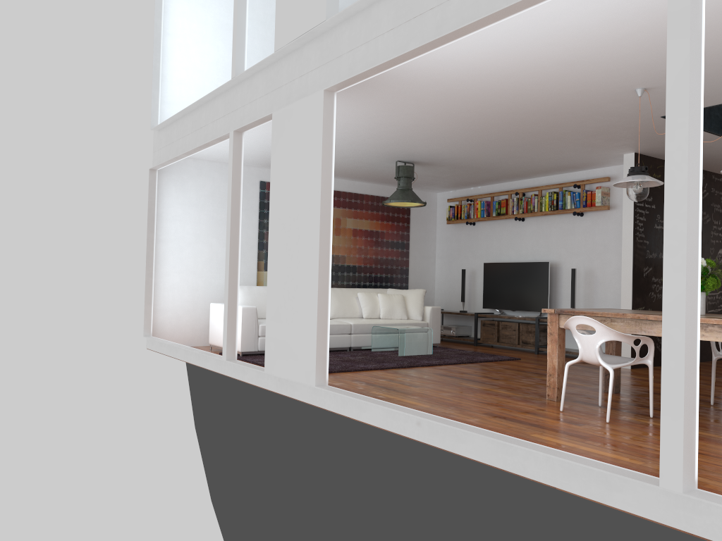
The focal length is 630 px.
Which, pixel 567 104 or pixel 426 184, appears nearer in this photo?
pixel 567 104

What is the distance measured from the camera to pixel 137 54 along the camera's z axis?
8.99 m

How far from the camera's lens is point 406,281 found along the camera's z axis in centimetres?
1042

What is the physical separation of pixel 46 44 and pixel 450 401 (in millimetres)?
6967

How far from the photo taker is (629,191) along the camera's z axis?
493 centimetres

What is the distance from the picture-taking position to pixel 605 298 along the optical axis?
811cm

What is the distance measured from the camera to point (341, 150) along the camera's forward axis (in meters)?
7.57

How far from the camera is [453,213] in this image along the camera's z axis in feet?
33.6

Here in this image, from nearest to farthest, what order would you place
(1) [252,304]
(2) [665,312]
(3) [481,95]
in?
1. (2) [665,312]
2. (3) [481,95]
3. (1) [252,304]

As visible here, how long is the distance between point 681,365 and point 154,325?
691cm

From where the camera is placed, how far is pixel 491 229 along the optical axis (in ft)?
32.1

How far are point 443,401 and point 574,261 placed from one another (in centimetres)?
444

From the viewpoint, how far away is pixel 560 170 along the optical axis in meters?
8.44

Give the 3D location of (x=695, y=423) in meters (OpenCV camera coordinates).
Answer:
(1.24, 0.56, 2.31)

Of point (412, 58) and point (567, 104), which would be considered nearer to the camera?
point (412, 58)

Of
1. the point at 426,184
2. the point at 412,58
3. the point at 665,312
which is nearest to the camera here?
the point at 665,312

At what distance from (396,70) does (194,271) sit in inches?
183

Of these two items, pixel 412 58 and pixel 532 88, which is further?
pixel 532 88

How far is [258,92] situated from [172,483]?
5.50 meters

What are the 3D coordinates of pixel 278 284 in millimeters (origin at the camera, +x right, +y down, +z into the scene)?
(-639, 112, 4863)

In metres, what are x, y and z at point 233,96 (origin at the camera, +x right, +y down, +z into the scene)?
(-1.21, -1.66, 5.96)

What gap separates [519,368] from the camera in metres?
6.95

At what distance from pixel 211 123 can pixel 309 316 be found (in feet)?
9.55
